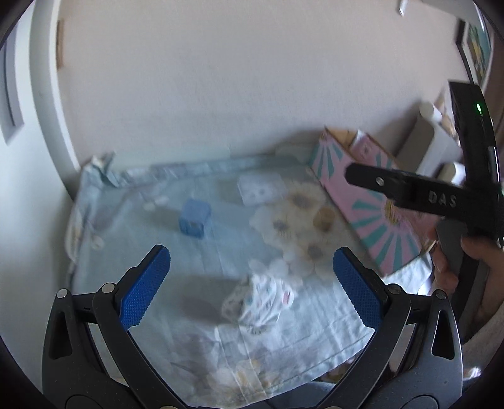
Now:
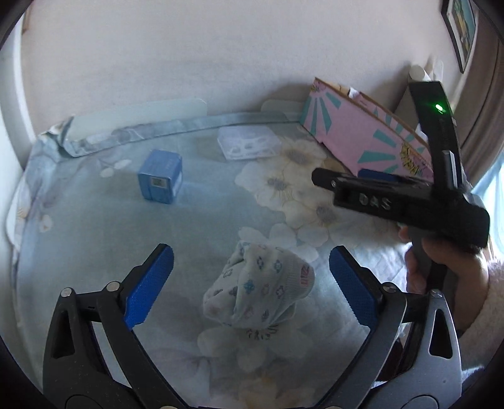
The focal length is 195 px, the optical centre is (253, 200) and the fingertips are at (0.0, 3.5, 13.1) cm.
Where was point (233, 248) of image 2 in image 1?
[243, 274]
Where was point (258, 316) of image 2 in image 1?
[253, 319]
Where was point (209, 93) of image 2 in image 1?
[232, 140]
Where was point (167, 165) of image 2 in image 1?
[200, 213]
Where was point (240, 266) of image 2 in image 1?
[247, 289]
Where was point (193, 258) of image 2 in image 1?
[216, 278]
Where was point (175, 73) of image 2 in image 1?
[204, 124]
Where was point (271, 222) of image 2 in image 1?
[272, 256]
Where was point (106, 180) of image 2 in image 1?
[149, 213]
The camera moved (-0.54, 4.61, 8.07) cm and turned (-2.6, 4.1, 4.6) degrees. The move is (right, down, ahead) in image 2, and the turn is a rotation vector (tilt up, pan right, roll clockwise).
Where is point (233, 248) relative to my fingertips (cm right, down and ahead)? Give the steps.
Match in image 1: (243, 274)
Lens distortion: too large to triangulate
Depth ≈ 17.6 cm
Right of the camera ≈ -1.9 cm
Down from the camera ≈ 4.5 cm
From the fingertips = (right, down, depth) − fingertips = (-1.9, 4.5, 17.6) − (0.0, 3.5, 13.1) = (-1.9, 1.0, 4.5) cm
Between the fingers? no
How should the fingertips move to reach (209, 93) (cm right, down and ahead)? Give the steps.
Match in image 1: (232, 140)
Lens distortion: too large to triangulate
Depth ≈ 27.8 cm
Right of the camera ≈ -7.3 cm
Down from the camera ≈ -17.4 cm
From the fingertips = (right, down, depth) − fingertips = (-7.3, -17.4, 27.8) − (0.0, 3.5, 13.1) = (-7.3, -20.9, 14.7) cm
Between the fingers? no
